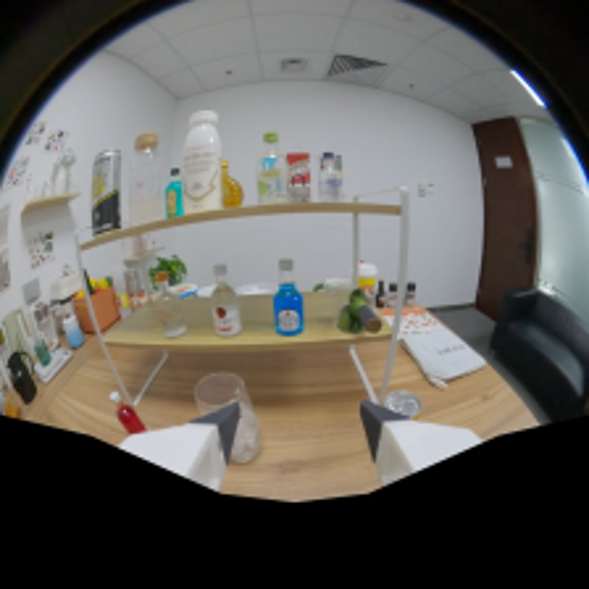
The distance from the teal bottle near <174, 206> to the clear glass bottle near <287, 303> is 26.4 cm.
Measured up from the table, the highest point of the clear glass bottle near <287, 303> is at 24.9 cm.
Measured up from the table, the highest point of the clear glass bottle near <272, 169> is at 41.4 cm.
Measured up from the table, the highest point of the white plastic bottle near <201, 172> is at 46.2 cm.
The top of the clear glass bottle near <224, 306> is 25.4 cm above the table.
